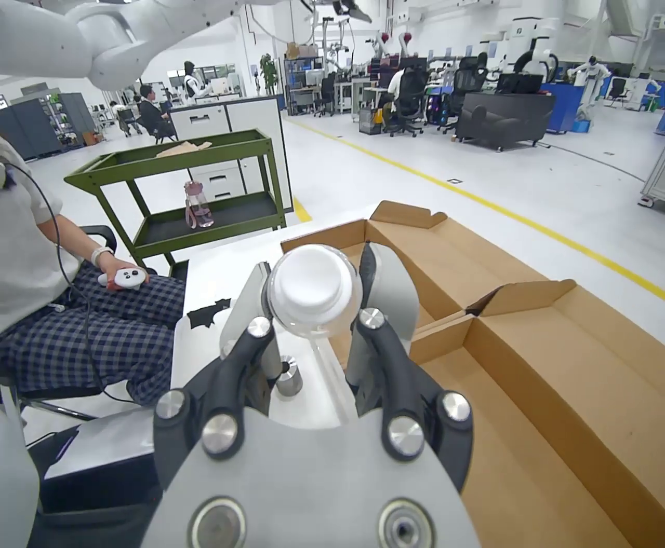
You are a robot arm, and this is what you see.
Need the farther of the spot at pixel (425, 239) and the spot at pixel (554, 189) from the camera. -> The spot at pixel (554, 189).
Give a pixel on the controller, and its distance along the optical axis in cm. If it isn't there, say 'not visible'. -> (124, 277), 63.7 cm
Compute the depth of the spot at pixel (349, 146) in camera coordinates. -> 391.2 cm.
